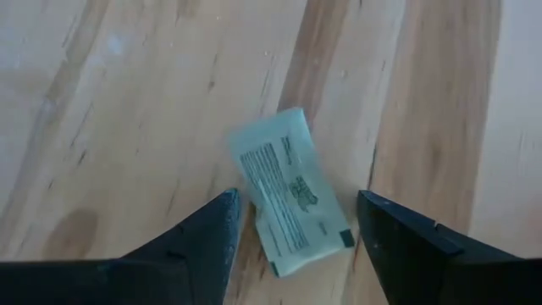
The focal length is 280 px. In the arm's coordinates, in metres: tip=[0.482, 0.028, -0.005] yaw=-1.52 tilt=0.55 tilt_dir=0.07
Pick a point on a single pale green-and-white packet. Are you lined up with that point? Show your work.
Single pale green-and-white packet: pixel (290, 191)
Spot straight below the gripper: (300, 200)
Gap right in the image: about -0.004 m
Gap up in the image: about 0.003 m
Image right, in the arm's axes = (cos(yaw), sin(yaw)) = (cos(-1.52), sin(-1.52)) = (0.051, -0.999)
Image up, in the arm's axes = (-sin(yaw), cos(yaw)) = (0.999, 0.051)
Move = gap right * image right + gap up * image up = -0.004 * (0.051, -0.999) + 0.003 * (0.999, 0.051) = (0.003, 0.004) m
New position = tip + move = (0.482, 0.028) + (0.003, 0.004) = (0.485, 0.032) m
Length of the move = sqrt(0.003^2 + 0.004^2) = 0.005 m
Lined up (within 0.02 m)? 0.005 < 0.02, so yes
